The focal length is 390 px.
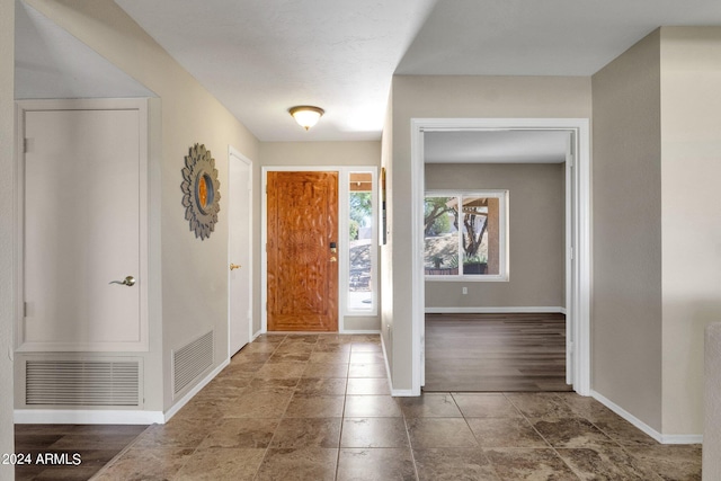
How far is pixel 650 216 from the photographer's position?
2326mm

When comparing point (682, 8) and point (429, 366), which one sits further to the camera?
point (429, 366)

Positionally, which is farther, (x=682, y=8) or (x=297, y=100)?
(x=297, y=100)

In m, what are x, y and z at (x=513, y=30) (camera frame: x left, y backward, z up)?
(-0.92, -2.34, 1.26)

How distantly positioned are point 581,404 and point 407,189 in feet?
6.55

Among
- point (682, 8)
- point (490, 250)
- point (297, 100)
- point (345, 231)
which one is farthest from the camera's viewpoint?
point (490, 250)

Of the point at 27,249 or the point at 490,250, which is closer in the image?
the point at 27,249

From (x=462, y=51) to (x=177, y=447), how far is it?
9.89ft

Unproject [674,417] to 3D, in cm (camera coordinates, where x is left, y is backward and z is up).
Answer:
(-181, -224, -102)

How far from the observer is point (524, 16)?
2.19 metres

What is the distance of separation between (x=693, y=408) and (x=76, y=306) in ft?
12.5

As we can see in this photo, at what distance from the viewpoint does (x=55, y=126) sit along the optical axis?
2516 mm

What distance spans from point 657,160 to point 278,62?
250 cm

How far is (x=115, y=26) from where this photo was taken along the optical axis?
6.82 ft

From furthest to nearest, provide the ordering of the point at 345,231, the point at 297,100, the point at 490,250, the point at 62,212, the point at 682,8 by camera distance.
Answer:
the point at 490,250 → the point at 345,231 → the point at 297,100 → the point at 62,212 → the point at 682,8

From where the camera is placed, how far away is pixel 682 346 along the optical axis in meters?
2.23

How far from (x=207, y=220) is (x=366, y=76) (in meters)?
1.74

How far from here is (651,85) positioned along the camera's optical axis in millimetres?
2330

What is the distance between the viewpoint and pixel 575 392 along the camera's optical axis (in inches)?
118

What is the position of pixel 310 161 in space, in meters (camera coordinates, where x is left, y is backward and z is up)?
(0.64, -4.95, 1.01)

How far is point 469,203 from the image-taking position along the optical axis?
6.54 m

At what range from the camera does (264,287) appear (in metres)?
4.95

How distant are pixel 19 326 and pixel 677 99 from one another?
430 centimetres
